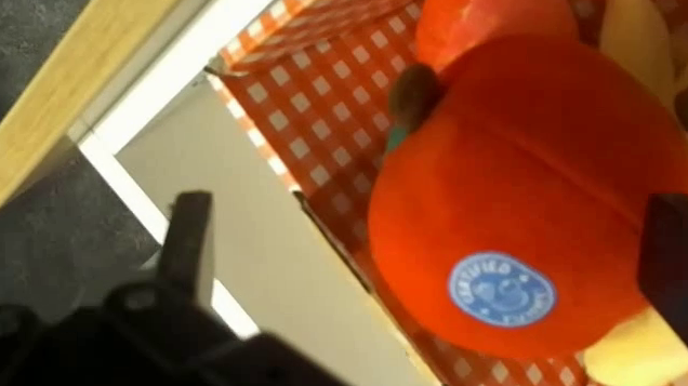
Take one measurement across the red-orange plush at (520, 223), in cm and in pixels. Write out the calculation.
Physical size ≈ 7.4 cm
Endpoints: (442, 338), (625, 72)
Size in pixels = √((625 - 442)² + (338 - 72)²) = 323 px
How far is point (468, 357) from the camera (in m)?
0.229
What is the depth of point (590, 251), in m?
0.165
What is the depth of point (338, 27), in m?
0.245
